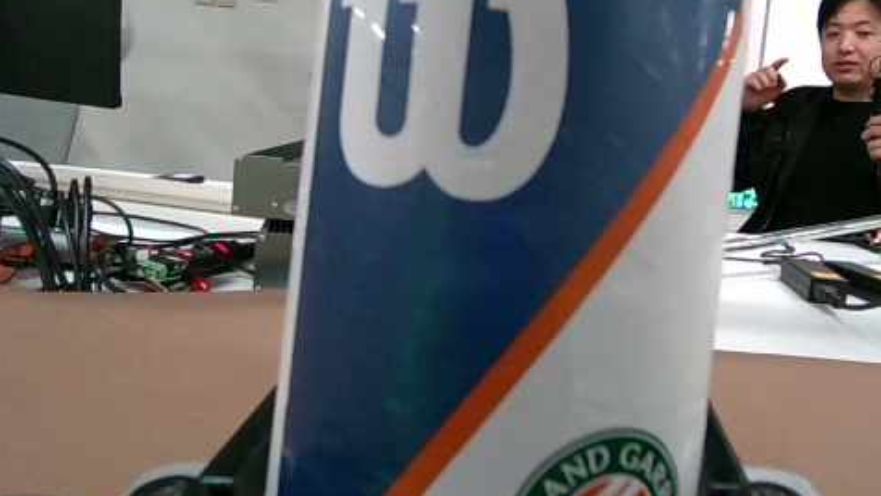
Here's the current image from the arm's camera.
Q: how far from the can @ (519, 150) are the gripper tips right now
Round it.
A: Around 10 centimetres to the can @ (519, 150).
